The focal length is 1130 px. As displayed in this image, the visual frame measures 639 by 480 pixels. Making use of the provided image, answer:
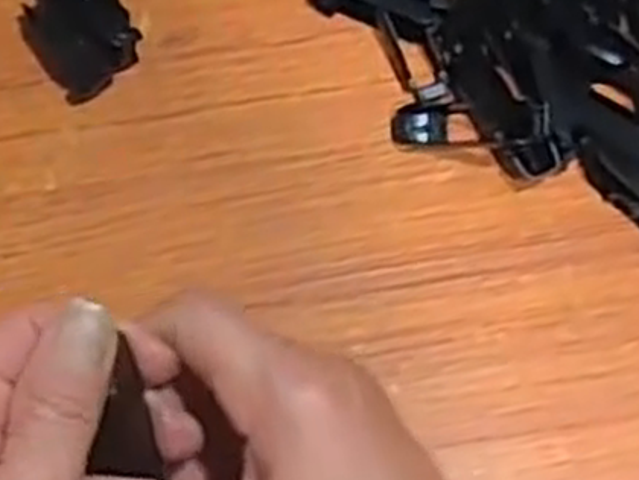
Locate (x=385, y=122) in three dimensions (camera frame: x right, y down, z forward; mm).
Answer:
(25, -46, 438)

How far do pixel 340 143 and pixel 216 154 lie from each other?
0.047 metres

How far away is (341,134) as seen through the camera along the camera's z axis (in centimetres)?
43.7

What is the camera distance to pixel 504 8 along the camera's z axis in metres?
0.419

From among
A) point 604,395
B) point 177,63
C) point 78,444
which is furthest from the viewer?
point 177,63

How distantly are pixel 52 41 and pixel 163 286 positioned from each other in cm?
10.8

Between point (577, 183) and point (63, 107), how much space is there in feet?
0.649

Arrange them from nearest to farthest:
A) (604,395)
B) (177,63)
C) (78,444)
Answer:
(78,444) → (604,395) → (177,63)

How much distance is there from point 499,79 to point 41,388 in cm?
21.2

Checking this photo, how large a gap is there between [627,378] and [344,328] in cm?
9.7

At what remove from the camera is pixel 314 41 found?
1.478ft

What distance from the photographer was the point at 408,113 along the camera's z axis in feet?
1.413

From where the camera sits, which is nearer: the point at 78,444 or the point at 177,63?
the point at 78,444

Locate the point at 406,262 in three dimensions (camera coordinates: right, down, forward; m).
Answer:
(0.031, 0.007, 0.419)

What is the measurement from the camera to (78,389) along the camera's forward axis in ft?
0.985

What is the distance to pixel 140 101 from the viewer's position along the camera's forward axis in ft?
1.432

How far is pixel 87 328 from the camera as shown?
0.303m

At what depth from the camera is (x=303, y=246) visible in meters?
0.420

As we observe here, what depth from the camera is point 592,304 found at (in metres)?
0.416

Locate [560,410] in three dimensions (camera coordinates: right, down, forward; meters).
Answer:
(0.080, 0.057, 0.401)

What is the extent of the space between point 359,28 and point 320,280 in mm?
107

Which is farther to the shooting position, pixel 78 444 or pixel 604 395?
pixel 604 395
